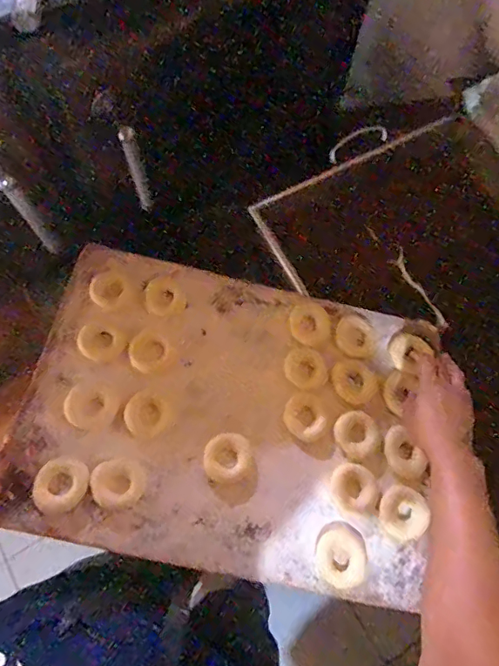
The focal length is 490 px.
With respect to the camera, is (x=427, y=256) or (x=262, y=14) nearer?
(x=262, y=14)

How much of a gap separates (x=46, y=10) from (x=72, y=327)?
410 mm

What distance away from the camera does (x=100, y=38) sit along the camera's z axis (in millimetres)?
662

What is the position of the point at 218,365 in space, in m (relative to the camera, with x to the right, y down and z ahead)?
(-0.048, 0.049, 0.750)

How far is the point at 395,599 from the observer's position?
64.4 centimetres

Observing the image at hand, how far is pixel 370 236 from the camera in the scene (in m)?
0.972

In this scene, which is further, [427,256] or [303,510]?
[427,256]

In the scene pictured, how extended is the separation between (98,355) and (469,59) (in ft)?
2.883

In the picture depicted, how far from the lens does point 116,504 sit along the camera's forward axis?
25.48 inches

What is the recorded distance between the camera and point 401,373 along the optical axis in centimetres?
76.9

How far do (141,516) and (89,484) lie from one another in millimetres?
81

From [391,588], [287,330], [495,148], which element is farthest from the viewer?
[495,148]

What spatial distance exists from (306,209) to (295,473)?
498 mm

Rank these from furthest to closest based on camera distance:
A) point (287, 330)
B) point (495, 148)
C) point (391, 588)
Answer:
point (495, 148), point (287, 330), point (391, 588)

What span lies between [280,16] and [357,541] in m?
0.817

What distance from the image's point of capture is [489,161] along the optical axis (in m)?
0.932

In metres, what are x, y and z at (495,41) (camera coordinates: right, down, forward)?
(0.462, -0.549, 0.900)

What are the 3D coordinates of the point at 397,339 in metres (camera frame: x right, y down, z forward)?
(0.241, 0.010, 0.793)

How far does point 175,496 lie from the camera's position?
2.191 feet

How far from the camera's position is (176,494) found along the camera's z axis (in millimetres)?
668

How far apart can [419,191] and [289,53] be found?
1.169 feet

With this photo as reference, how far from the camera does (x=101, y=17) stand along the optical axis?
64.6 cm

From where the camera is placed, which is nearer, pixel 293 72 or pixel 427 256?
pixel 293 72
